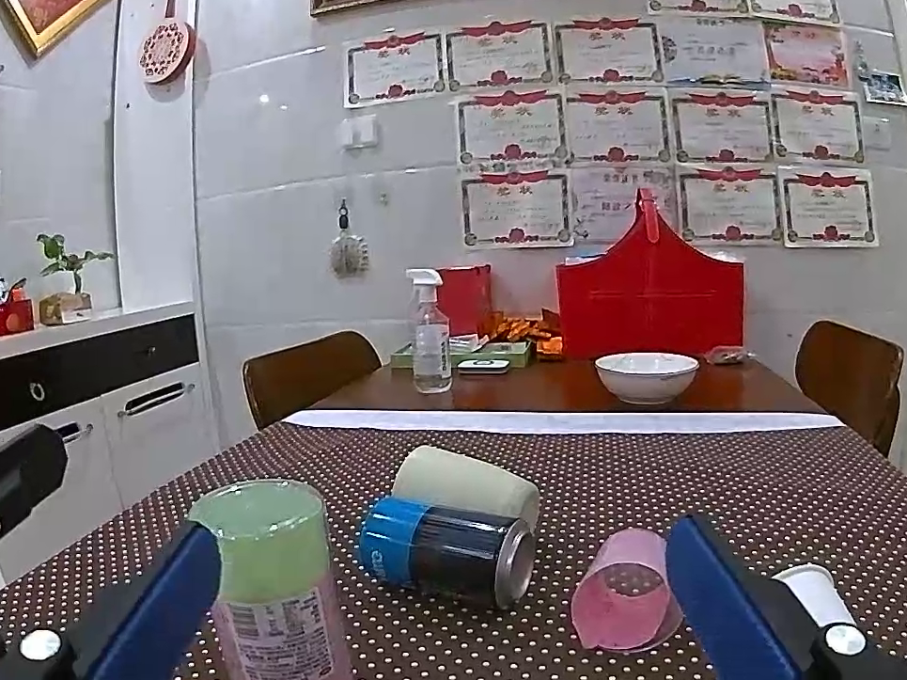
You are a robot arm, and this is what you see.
**How wide is the blue can from the gripper's point of view (millimetres)?**
About 60 millimetres across.

**Okay, and how long is the blue can (millimetres)?**
About 123 millimetres, I think.

**Which is closer to the camera if you compare the white bowl and the blue can?**
The nearer one is the blue can.

**What distance separates the spray bottle from the camera (millimetres)?**
I'd estimate 1019 millimetres.

